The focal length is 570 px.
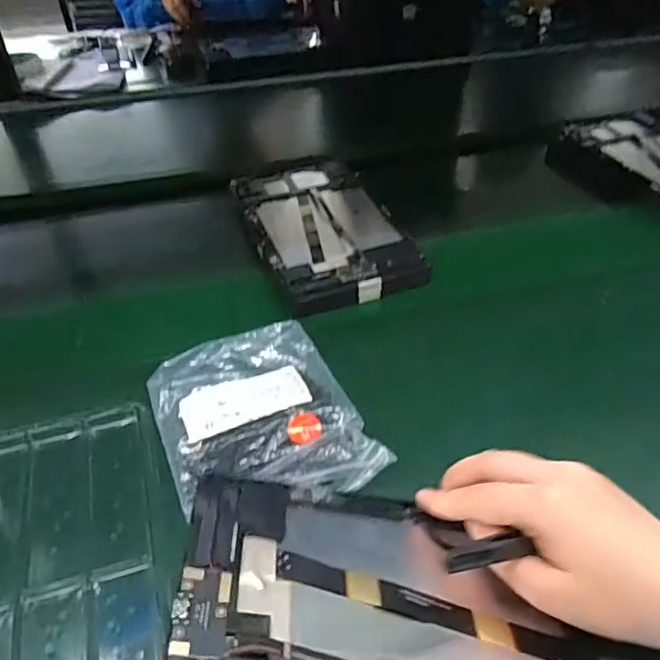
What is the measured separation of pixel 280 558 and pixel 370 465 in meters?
0.147

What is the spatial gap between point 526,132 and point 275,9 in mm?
840

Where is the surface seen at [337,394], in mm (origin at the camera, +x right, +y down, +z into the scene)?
(6, 53, 461)

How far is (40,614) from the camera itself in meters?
0.349

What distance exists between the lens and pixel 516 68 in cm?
156.8

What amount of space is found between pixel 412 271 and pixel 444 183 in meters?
0.667

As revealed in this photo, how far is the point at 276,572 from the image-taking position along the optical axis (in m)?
0.250

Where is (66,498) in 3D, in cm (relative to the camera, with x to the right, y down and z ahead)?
(-19.0, 12.1, 40.9)

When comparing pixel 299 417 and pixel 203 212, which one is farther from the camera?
pixel 203 212

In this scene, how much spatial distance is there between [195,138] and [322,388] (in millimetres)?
1051

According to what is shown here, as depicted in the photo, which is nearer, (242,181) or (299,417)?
(299,417)

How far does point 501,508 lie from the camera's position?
0.266 meters

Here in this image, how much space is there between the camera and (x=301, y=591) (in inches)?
9.68

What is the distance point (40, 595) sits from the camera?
1.168ft

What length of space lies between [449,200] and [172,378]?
0.877m

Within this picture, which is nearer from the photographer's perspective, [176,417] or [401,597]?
[401,597]

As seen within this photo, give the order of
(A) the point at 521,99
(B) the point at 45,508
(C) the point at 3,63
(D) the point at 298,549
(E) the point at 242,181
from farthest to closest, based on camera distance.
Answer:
1. (A) the point at 521,99
2. (C) the point at 3,63
3. (E) the point at 242,181
4. (B) the point at 45,508
5. (D) the point at 298,549

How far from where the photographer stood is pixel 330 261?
57.8 cm

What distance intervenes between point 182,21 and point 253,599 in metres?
1.197

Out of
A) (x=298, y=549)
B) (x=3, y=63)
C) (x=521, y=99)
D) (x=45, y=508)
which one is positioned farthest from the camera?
(x=521, y=99)

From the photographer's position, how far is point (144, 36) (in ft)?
3.523

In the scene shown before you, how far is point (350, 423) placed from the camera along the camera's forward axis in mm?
432

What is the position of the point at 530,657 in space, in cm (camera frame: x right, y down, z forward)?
(8.9, 14.6, 25.0)
